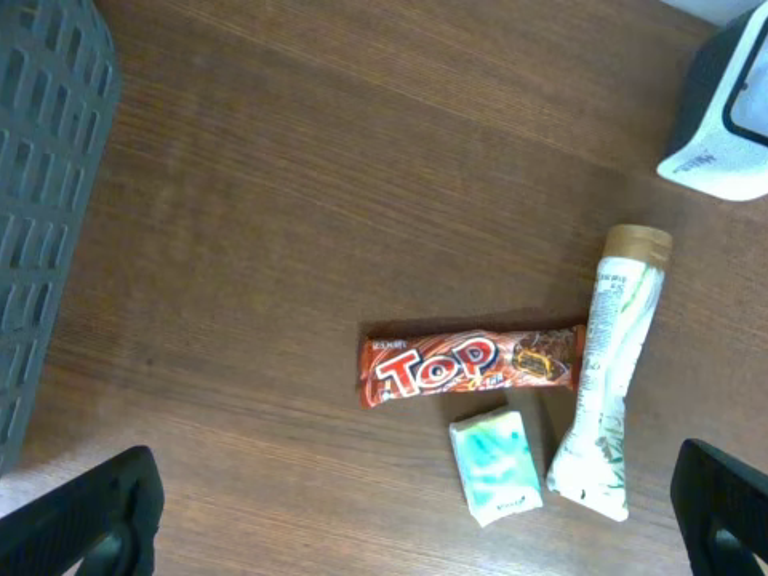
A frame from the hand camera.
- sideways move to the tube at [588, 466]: Right by 122 millimetres.
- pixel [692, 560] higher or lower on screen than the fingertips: Lower.
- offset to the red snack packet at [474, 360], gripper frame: Right by 40 millimetres, down by 148 millimetres and forward by 257 millimetres.
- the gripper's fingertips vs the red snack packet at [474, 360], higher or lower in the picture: Lower.
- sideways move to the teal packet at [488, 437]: Right by 51 millimetres.
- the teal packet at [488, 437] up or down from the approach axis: Down.
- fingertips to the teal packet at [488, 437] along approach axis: 229 millimetres.
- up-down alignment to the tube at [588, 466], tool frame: Down by 210 millimetres.
